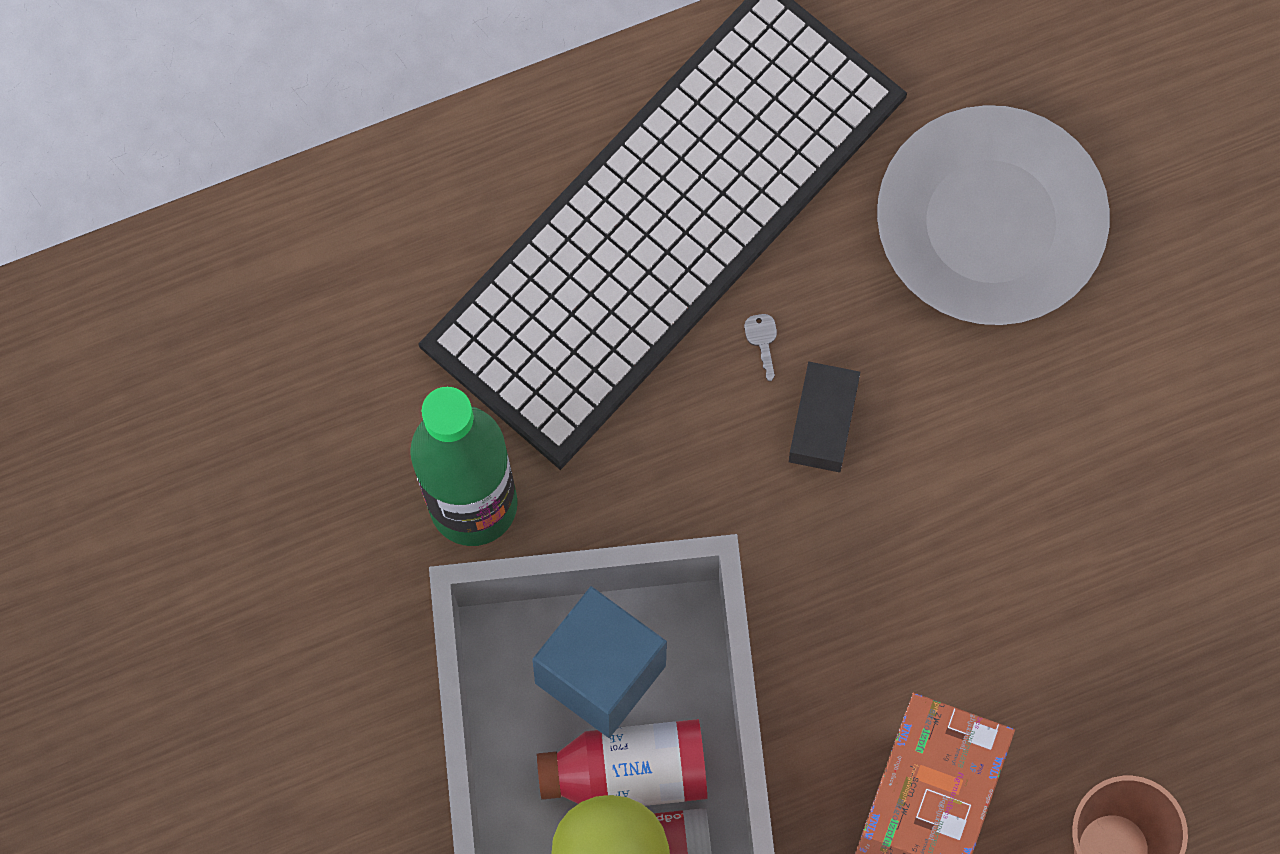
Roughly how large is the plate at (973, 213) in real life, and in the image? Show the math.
Actual size ~ 15.7 cm
Edges: (878, 208), (1108, 221)
Size in pixels = sqrt((1108 - 878)**2 + (221 - 208)**2) = 230 px
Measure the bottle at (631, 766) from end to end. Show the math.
Actual size ~ 10.7 cm
Edges: (538, 776), (703, 759)
Size in pixels = sqrt((703 - 538)**2 + (776 - 759)**2) = 166 px
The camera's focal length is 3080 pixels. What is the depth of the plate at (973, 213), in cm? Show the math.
Distance = focal length * actual size / size in pixels = 3080 * 15.7 / 230 = 210.2 cm
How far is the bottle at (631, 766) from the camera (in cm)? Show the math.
Distance = focal length * actual size / size in pixels = 3080 * 10.7 / 166 = 198.5 cm
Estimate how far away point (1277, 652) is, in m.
2.040
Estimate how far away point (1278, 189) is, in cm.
212.5
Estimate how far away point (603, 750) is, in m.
1.976
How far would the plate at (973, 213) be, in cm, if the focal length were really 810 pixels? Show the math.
Distance = focal length * actual size / size in pixels = 810 * 15.7 / 230 = 55.3 cm
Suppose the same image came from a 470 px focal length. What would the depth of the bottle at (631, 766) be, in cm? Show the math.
Distance = focal length * actual size / size in pixels = 470 * 10.7 / 166 = 30.3 cm
